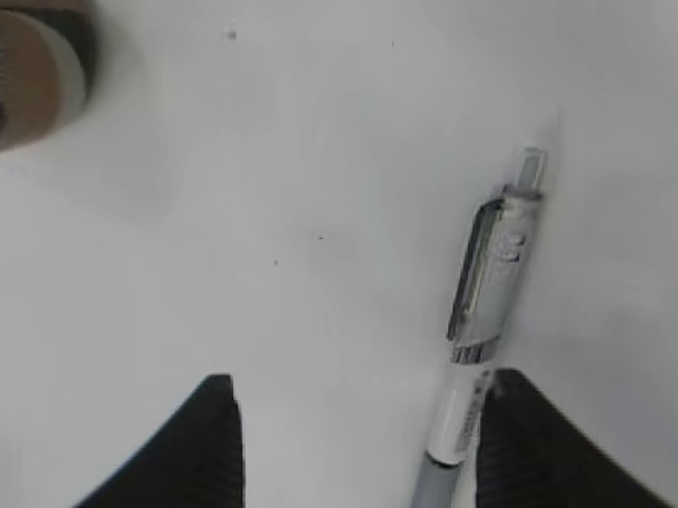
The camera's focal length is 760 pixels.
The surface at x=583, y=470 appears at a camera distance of 8.7 cm.
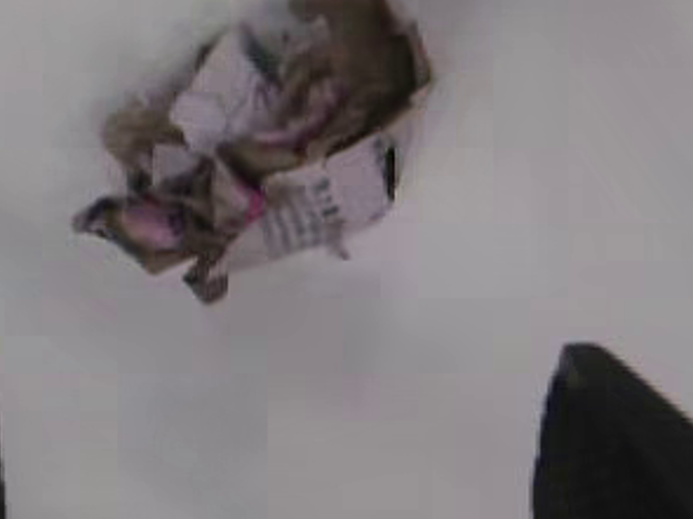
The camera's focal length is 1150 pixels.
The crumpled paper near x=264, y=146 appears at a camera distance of 15.5 cm.
